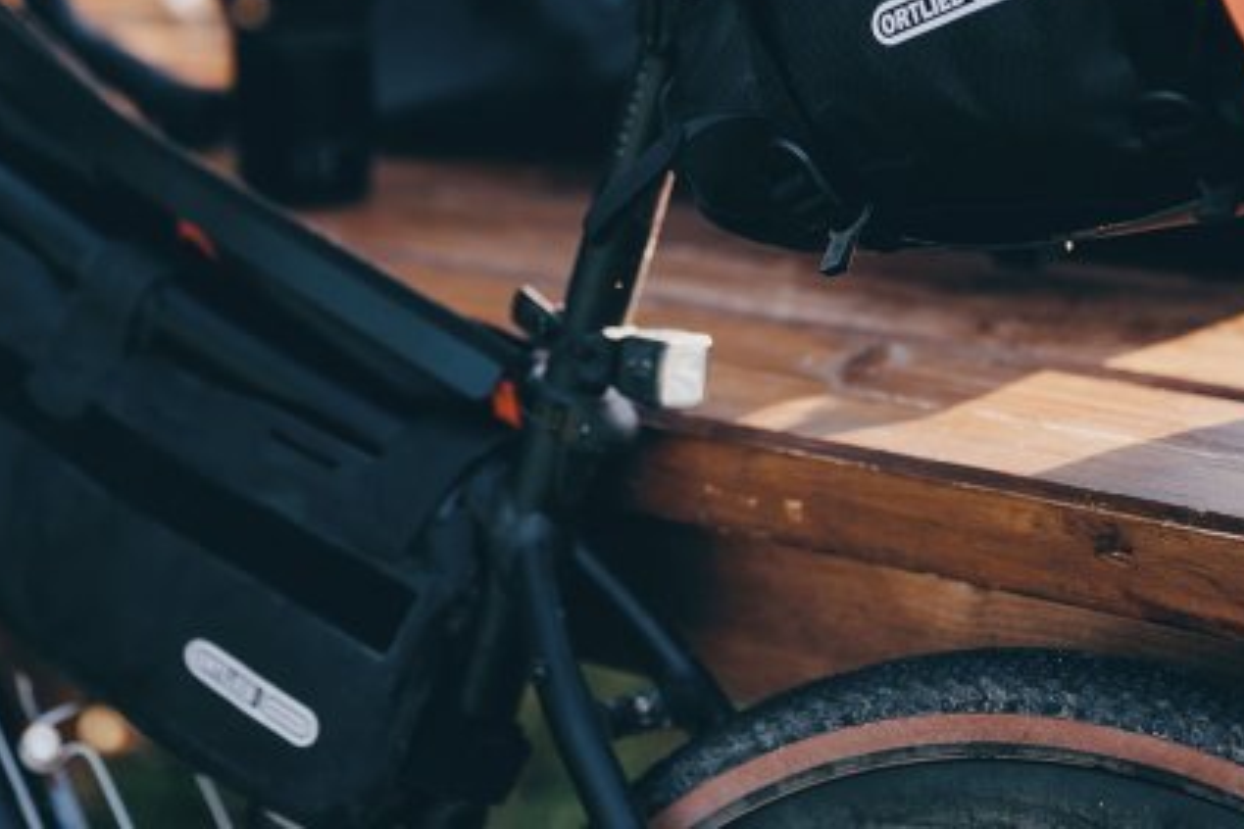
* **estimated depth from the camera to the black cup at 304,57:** 2.08 meters
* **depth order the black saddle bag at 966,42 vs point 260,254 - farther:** Point 260,254
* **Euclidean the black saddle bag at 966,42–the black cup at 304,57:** 0.83 meters
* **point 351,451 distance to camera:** 1.56 meters
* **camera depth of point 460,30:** 2.20 meters
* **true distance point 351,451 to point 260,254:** 0.12 meters
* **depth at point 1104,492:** 1.46 meters
